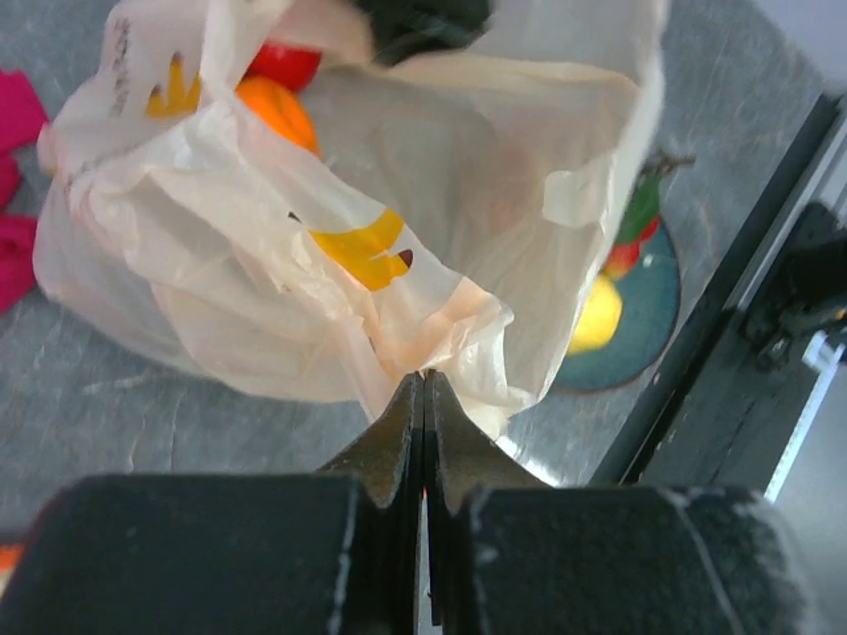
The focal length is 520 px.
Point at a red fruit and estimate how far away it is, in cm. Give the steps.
Position in the image: (625, 257)
Edge pixels: (607, 274), (638, 243)
Apparent size = sqrt((638 - 607)^2 + (274 - 243)^2) = 44 px
Real size: about 3.4 cm
Distance from the camera = focal length * real size / apparent size = 520 * 3.4 / 44 = 40.2 cm
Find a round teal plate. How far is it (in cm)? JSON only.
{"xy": [651, 287], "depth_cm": 45.5}
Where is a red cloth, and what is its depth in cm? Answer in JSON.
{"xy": [21, 113], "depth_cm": 35.1}
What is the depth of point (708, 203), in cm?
51.9
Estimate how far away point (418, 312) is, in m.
0.16
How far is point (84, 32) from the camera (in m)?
0.38
